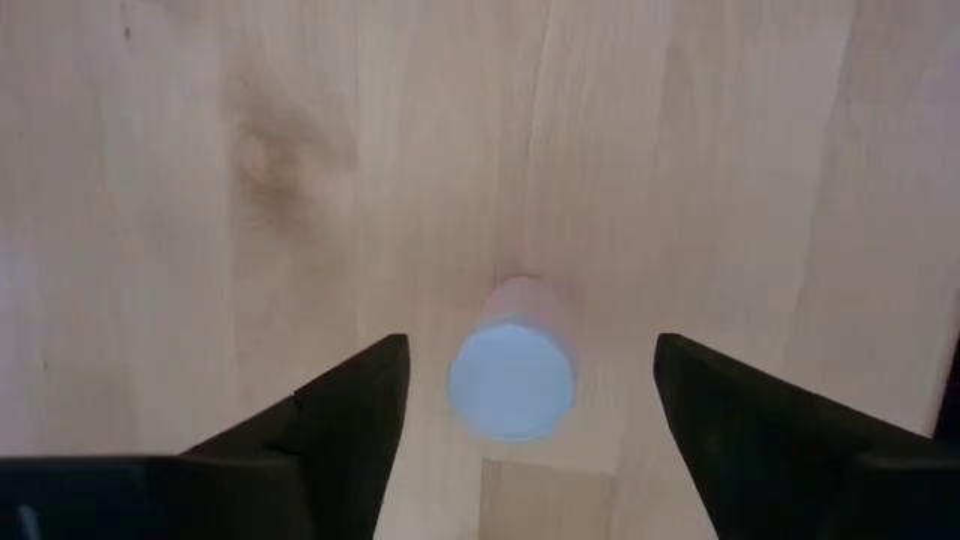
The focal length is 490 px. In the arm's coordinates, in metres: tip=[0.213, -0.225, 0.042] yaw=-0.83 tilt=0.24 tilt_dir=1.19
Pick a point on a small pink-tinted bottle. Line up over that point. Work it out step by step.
Small pink-tinted bottle: pixel (512, 365)
Spot straight below the gripper: (529, 359)
Gap right in the picture ≈ -0.004 m
Gap up in the picture ≈ 0.000 m
Picture right, in the arm's axes = (cos(yaw), sin(yaw)) = (cos(-0.83), sin(-0.83)) = (0.675, -0.738)
Picture up, in the arm's axes = (-sin(yaw), cos(yaw)) = (0.738, 0.675)
Move = gap right × picture right + gap up × picture up = -0.004 × (0.675, -0.738) + 0.000 × (0.738, 0.675) = (-0.003, 0.003) m
Target = tip + move = (0.213, -0.225) + (-0.003, 0.003) = (0.210, -0.222) m
Distance to move = √((-0.003)² + 0.003²) = 0.004 m
Already lined up (within 0.02 m)? 0.004 < 0.02, so yes
